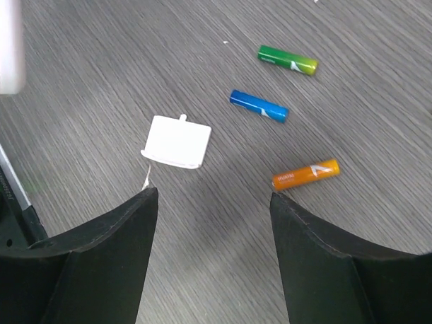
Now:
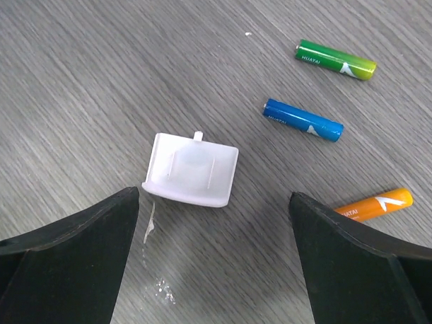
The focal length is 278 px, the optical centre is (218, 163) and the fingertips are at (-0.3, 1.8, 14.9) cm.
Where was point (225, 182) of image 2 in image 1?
[200, 151]
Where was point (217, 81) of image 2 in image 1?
[200, 78]
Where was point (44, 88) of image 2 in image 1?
[84, 84]
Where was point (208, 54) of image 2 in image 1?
[196, 58]
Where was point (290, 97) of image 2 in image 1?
[253, 89]
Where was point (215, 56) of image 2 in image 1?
[200, 59]
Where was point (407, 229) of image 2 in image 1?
[339, 194]
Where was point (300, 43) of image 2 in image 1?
[260, 48]
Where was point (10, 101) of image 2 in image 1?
[63, 93]
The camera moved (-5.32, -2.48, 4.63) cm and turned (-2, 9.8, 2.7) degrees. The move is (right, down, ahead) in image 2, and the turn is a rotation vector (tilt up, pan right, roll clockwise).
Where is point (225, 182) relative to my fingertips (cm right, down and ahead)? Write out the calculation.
Match in image 1: (200, 151)
Lens distortion: small
Without the rotation = (200, 151) rotated by (2, -9.8, -2.7) degrees = (150, 143)
Disparity in x = 150 - 225 = -75 px
Pixels from centre = 150 - 218 = -68 px
Depth = (focal length × move right - pixels from centre × move ahead) / disparity = (278 × (-5.32) - (-68) × 4.63) / (-75) = (-1478.96 - (-314.84)) / (-75) = -1164.12 / (-75) = 15.5 cm
Right of the camera = (x - centre x) × depth / focal length = (225 - 218) × 15.5 / 278 = 0.4 cm
Down from the camera = (y - centre y) × depth / focal length = (182 - 163) × 15.5 / 278 = 1.1 cm
From the fingertips = (right, down, depth) - fingertips = (0.4, 1.1, 15.5) - (-0.3, 1.8, 14.9) = (0.7, -0.7, 0.6) cm
Between the fingers? maybe
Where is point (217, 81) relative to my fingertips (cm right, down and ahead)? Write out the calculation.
Match in image 1: (200, 78)
Lens distortion: small
Without the rotation = (200, 78) rotated by (2, -9.8, -2.7) degrees = (146, 67)
Disparity in x = 146 - 217 = -71 px
Pixels from centre = 146 - 218 = -72 px
Depth = (focal length × move right - pixels from centre × move ahead) / disparity = (278 × (-5.32) - (-72) × 4.63) / (-71) = (-1478.96 - (-333.36)) / (-71) = -1145.6 / (-71) = 16.1 cm
Right of the camera = (x - centre x) × depth / focal length = (217 - 218) × 16.1 / 278 = -0.1 cm
Down from the camera = (y - centre y) × depth / focal length = (81 - 163) × 16.1 / 278 = -4.7 cm
From the fingertips = (right, down, depth) - fingertips = (-0.1, -4.7, 16.1) - (-0.3, 1.8, 14.9) = (0.2, -6.5, 1.2) cm
Between the fingers? no
